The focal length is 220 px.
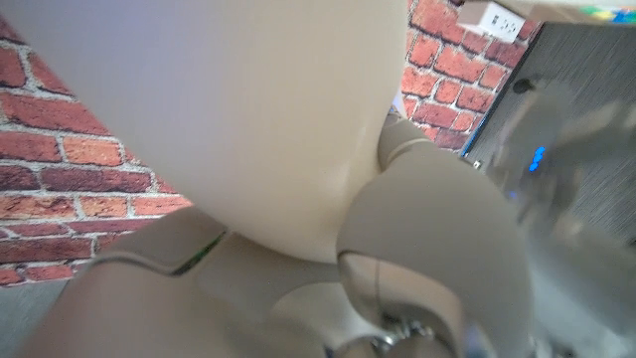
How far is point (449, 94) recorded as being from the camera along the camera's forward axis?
2.241ft

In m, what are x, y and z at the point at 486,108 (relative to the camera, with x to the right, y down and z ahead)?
(0.571, -0.252, 0.767)

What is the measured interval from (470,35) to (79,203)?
41.23 inches

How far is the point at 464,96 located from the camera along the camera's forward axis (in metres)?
0.71

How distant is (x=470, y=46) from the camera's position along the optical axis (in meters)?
0.62

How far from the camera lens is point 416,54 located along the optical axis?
0.58 metres

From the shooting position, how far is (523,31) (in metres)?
0.63

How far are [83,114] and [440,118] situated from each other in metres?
0.90

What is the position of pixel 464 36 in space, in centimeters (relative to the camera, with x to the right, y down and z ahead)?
(38.3, -37.5, 59.3)

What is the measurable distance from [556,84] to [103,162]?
2.10 metres

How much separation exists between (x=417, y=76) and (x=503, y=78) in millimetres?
336

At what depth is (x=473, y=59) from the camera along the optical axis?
2.101 ft

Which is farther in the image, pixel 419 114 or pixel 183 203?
pixel 419 114

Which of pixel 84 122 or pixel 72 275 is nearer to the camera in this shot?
pixel 84 122

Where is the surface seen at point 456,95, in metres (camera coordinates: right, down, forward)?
(0.423, -0.266, 0.695)

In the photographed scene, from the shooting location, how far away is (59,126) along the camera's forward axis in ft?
1.36

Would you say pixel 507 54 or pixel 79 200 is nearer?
pixel 79 200

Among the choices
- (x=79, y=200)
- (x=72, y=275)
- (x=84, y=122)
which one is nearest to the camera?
(x=84, y=122)

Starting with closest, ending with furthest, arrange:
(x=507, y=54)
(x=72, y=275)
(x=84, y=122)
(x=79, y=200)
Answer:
(x=84, y=122) < (x=79, y=200) < (x=72, y=275) < (x=507, y=54)

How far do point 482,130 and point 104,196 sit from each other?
2116mm

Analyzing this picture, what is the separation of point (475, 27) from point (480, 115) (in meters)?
0.34

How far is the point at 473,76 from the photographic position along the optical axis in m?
0.67

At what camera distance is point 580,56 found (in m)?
1.23
